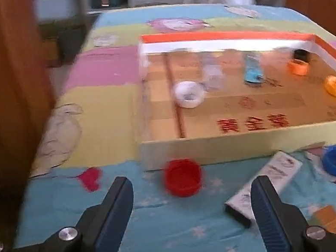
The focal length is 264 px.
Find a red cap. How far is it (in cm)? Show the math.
Position in the image: (182, 177)
Endpoints: (162, 180), (202, 177)
Apparent size = √((202 - 162)² + (180 - 177)²) = 40 px
Actual size ≈ 3.1 cm
Distance from the camera = focal length · actual size / apparent size = 264 · 3.1 / 40 = 20.5 cm
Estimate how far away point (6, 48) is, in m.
0.182
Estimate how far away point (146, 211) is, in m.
0.180
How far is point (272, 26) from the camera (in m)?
0.536
